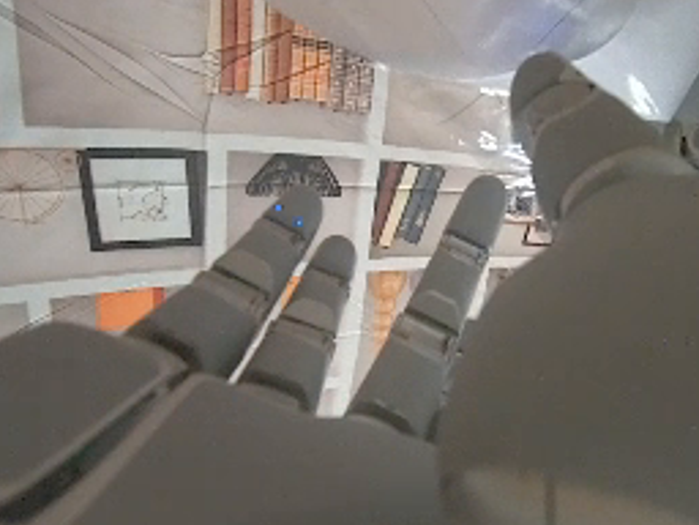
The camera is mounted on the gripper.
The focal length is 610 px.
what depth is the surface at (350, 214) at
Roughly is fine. Approximately 76 cm.
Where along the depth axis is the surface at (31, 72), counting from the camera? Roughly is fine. Depth: 58 cm.
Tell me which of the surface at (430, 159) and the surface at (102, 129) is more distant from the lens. The surface at (430, 159) is the farther one.
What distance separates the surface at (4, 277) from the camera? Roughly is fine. It's roughly 63 cm from the lens.
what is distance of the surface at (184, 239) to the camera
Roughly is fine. The surface at (184, 239) sits about 69 cm away.
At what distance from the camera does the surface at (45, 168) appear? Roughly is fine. About 61 cm.
